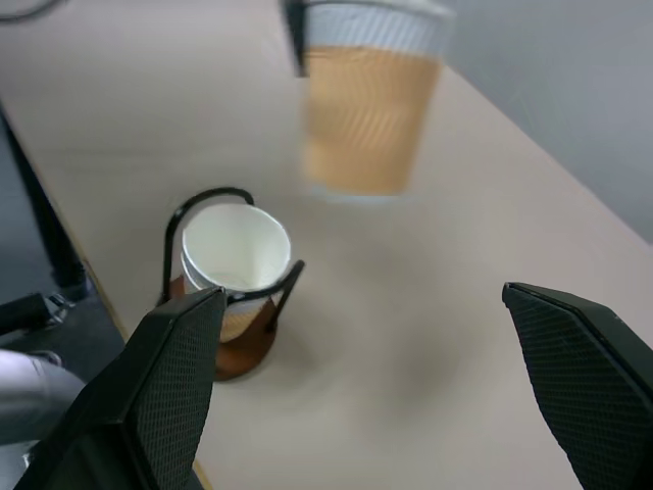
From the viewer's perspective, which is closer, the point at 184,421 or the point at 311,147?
the point at 184,421

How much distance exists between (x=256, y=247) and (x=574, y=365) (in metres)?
0.220

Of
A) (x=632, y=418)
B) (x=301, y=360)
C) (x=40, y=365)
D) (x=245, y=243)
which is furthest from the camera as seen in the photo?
(x=40, y=365)

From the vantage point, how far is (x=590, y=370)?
0.071m

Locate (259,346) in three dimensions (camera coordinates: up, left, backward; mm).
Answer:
(-86, 53, -343)

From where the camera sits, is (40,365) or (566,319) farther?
(40,365)

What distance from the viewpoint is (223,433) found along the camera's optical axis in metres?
0.305

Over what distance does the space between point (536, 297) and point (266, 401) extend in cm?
27.9

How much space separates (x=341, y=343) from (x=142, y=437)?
1.072ft

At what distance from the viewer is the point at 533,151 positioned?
0.740m

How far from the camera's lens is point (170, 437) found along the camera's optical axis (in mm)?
69

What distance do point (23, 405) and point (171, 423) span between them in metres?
0.525

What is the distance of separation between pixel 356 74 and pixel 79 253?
300 millimetres

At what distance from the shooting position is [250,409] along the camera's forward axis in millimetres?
320

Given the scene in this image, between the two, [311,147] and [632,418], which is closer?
[632,418]

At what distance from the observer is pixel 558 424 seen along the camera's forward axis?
3.22 inches

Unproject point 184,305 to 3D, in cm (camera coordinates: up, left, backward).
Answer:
(-1.3, 2.9, -8.4)

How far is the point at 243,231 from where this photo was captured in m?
0.275

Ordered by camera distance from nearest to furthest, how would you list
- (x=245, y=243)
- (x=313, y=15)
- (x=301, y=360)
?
(x=313, y=15) < (x=245, y=243) < (x=301, y=360)

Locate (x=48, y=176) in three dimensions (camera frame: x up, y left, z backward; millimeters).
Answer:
(66, 263, -384)

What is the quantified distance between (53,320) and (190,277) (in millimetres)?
899

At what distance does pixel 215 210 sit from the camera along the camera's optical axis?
0.271 m

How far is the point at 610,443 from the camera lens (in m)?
0.067
